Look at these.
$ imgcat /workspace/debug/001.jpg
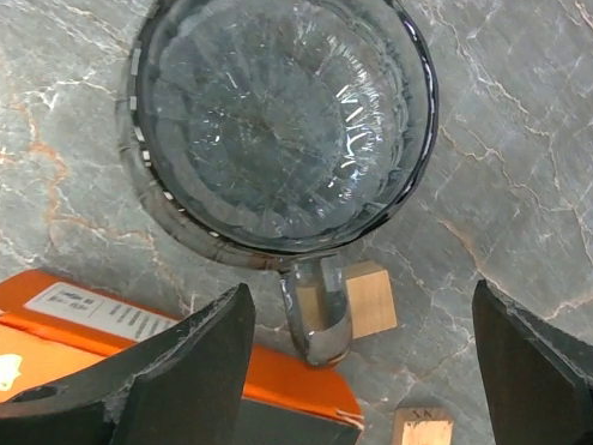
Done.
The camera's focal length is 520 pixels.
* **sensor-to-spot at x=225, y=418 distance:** 12.1 centimetres.
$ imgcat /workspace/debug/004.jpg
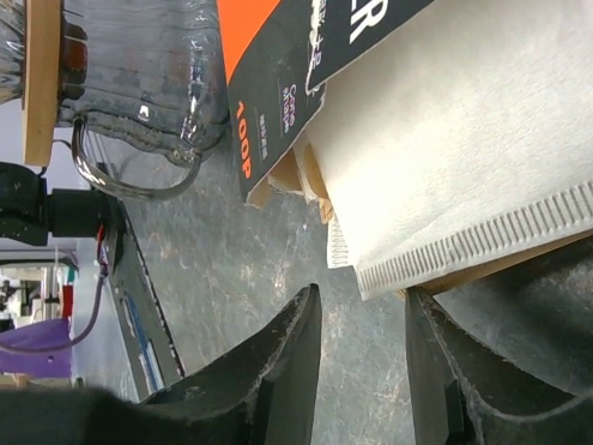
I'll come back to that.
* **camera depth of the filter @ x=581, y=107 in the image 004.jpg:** 8.1 centimetres.
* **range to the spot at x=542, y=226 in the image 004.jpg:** 9.3 centimetres.
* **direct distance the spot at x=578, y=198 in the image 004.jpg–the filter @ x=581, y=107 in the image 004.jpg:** 1.6 centimetres.
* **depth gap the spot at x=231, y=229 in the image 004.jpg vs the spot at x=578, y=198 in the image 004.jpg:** 24.3 centimetres.
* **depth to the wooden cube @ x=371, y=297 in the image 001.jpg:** 21.0 centimetres.
